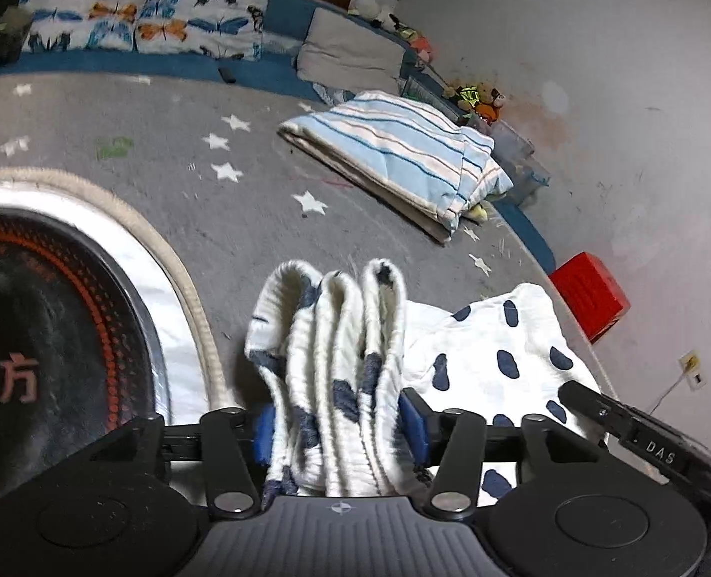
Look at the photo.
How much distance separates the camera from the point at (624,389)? 135.0 cm
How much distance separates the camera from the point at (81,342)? 14.3 cm
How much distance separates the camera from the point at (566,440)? 7.7 cm
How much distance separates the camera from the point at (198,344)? 17.6 cm
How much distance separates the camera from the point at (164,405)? 14.8 cm
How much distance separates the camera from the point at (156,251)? 19.6 cm
